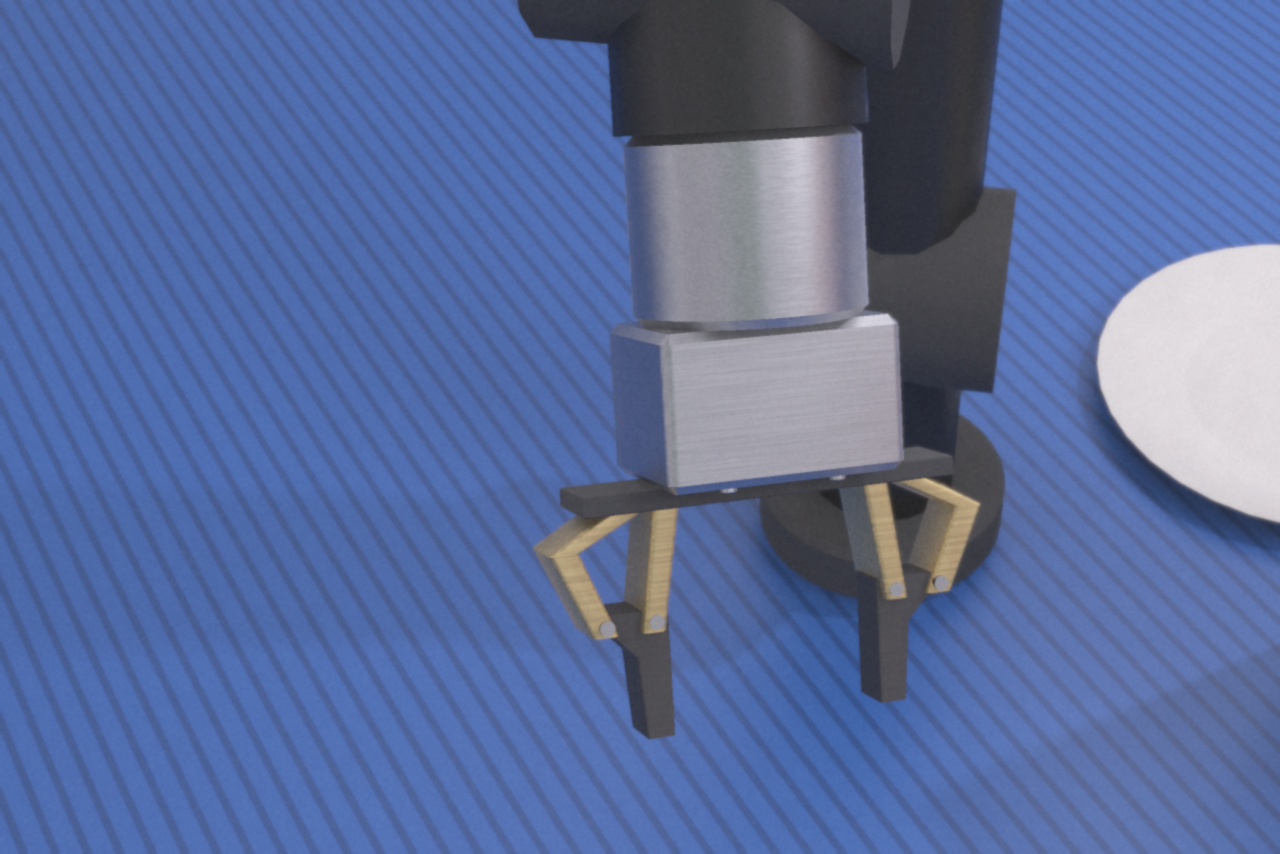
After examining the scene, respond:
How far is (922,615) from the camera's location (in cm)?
107.8

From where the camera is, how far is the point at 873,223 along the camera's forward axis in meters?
0.965

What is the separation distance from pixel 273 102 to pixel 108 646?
47.2 centimetres

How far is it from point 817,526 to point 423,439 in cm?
23.9

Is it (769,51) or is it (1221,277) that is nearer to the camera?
(769,51)

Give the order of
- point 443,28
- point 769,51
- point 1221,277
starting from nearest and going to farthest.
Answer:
point 769,51 → point 1221,277 → point 443,28

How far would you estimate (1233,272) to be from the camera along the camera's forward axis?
1.243 m

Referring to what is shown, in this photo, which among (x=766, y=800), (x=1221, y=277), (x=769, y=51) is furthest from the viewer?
(x=1221, y=277)

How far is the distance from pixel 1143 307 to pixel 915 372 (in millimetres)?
282

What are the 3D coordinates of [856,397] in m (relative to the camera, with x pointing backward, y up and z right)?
(-0.611, 0.008, 0.062)

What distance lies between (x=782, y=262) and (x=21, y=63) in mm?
1012

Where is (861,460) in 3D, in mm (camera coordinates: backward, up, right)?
(-614, -10, 64)

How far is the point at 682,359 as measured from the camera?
0.592 meters

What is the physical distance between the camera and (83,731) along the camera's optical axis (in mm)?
1043

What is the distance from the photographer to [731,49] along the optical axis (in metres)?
0.577

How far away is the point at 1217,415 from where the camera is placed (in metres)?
1.170

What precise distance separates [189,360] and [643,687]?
2.236ft

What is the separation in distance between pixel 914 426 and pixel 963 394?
169 millimetres

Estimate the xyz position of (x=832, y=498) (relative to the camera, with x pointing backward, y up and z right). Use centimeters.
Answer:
(-108.6, -3.6, 9.8)

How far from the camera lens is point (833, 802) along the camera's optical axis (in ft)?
3.273

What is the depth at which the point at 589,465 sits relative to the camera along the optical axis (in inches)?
45.82
